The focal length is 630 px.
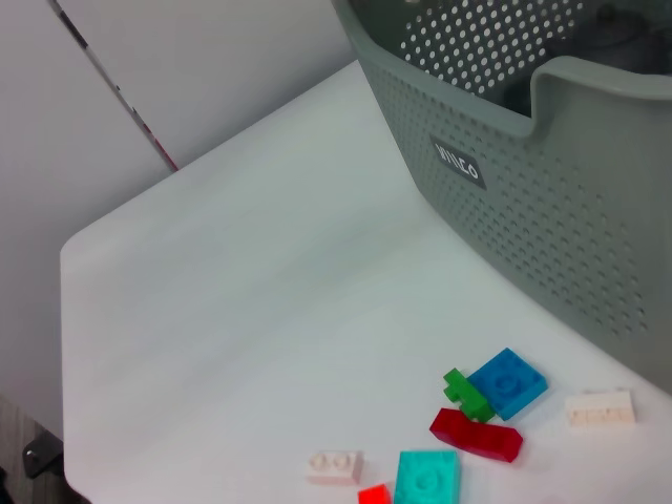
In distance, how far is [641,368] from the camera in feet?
1.049

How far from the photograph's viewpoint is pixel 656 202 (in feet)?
0.726

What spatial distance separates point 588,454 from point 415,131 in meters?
0.212

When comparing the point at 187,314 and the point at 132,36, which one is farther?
the point at 132,36

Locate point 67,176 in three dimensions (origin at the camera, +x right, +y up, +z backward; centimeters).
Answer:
(-31.6, 9.1, -73.8)

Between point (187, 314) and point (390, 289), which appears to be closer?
point (390, 289)

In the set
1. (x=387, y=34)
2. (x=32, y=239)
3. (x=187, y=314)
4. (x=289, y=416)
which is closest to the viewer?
(x=289, y=416)

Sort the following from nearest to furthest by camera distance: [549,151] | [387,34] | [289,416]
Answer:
1. [549,151]
2. [289,416]
3. [387,34]

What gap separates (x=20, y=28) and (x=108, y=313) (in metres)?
0.305

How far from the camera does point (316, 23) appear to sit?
0.751 m

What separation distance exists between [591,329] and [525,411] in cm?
5.6

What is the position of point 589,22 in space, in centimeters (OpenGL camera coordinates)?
(19.2, 18.2, -50.0)

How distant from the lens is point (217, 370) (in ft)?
1.568

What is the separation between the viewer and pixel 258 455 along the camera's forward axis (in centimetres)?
40.4

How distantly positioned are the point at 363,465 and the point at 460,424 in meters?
0.063

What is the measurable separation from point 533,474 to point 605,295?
0.097 meters

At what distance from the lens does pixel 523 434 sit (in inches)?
13.30

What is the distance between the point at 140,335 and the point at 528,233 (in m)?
0.362

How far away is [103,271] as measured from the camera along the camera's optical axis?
664 mm

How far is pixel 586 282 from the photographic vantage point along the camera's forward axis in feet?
1.008

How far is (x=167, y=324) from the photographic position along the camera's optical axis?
548 mm

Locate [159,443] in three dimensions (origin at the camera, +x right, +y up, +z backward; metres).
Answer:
(-0.129, -0.132, -0.450)

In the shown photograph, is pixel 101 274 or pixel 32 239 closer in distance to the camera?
pixel 101 274
